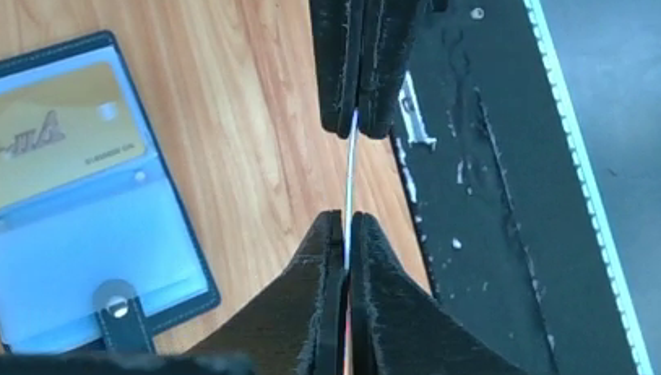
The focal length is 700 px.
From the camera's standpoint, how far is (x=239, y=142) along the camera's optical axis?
394 mm

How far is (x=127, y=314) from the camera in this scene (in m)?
0.345

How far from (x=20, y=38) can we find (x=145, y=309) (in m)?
0.157

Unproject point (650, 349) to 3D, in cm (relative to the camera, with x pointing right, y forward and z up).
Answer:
(20.4, 44.6, -10.3)

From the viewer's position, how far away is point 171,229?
1.198 feet

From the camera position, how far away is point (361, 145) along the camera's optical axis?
41.4 cm

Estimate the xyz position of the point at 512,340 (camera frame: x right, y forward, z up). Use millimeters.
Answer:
(108, 420, -90)

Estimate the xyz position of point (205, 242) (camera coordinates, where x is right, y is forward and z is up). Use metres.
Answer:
(-0.066, 0.380, -0.029)

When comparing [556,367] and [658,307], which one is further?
[658,307]

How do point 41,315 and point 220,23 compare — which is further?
point 220,23

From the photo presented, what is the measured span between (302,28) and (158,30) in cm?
8.4

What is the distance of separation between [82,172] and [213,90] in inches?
3.33

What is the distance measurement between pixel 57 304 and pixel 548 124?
30.7 centimetres

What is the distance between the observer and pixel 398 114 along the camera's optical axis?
0.424 m

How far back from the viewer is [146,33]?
388mm

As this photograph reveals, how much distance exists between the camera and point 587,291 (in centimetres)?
43.7

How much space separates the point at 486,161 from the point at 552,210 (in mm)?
53

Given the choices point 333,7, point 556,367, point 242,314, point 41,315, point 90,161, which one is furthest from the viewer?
point 556,367

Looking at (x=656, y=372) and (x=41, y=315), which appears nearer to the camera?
(x=41, y=315)

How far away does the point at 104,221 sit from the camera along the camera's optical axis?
0.356 m

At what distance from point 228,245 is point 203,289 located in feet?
0.091

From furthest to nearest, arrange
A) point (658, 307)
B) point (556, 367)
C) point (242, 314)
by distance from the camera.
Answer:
point (658, 307) → point (556, 367) → point (242, 314)

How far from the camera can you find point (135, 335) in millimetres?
346
